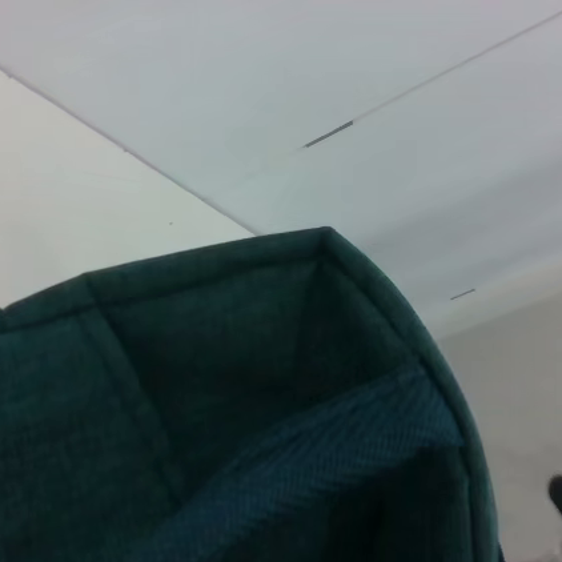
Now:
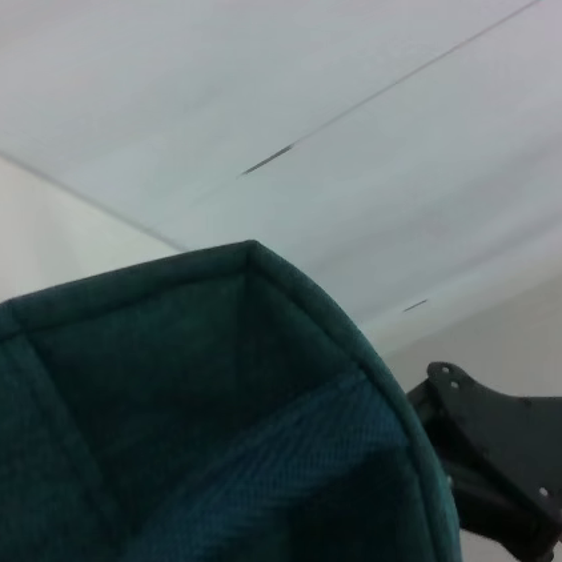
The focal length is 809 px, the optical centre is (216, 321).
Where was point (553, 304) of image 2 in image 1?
out of view
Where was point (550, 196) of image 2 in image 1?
out of view
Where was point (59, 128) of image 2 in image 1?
[128, 91]
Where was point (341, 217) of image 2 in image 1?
[396, 199]
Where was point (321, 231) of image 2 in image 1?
[375, 211]
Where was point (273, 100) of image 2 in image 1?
[339, 74]
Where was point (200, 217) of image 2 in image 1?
[256, 190]
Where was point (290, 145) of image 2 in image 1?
[352, 121]
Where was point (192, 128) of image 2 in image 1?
[257, 98]
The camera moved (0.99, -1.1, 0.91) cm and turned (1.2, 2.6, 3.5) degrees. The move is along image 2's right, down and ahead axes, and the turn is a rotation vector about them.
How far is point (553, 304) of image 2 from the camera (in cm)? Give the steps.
Same point in image 1: out of view, so can't triangulate
Depth: about 147.0 cm
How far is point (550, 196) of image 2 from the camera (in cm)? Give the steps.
Same point in image 1: out of view, so can't triangulate
Depth: about 100.5 cm
